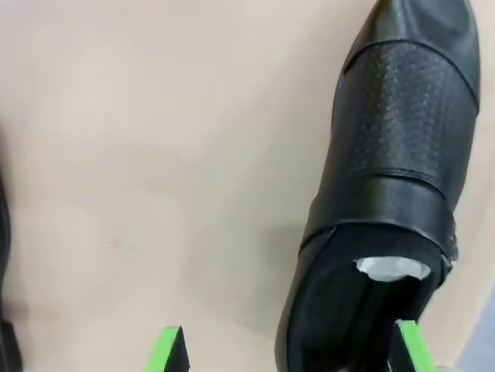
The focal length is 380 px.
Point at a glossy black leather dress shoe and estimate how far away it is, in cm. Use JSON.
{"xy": [379, 247], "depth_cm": 15.3}
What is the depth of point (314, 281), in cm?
16.7
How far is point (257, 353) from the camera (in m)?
0.288
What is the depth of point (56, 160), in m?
0.253
